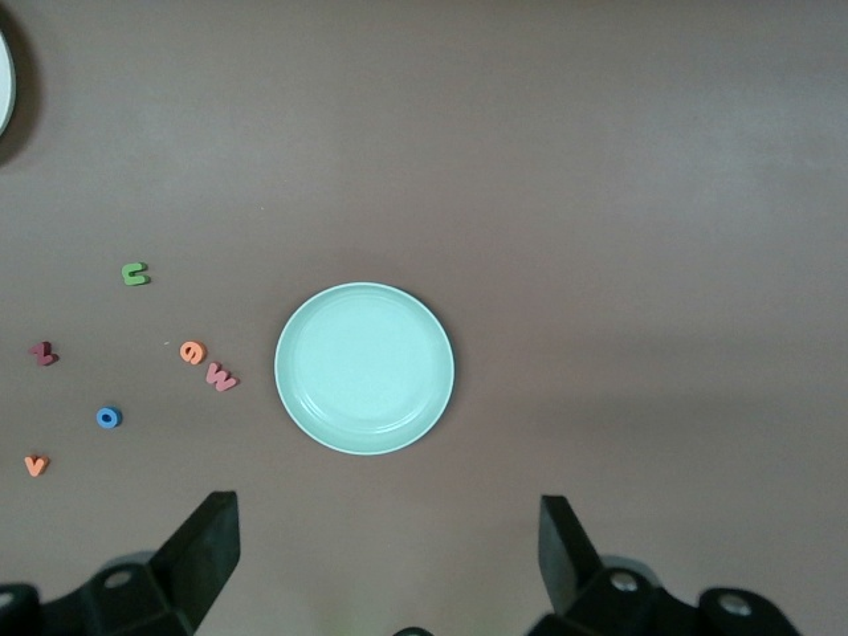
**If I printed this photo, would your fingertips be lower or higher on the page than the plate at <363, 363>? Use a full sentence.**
The fingertips are lower in the photo.

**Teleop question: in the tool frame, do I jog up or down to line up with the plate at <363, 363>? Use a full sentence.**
In the end effector's frame, pointing straight at the plate at <363, 363> requires the gripper to move down.

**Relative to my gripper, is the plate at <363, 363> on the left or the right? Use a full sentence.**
In the photo, the plate at <363, 363> is found to the left of the gripper.

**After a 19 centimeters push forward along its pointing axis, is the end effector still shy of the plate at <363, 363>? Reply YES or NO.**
YES

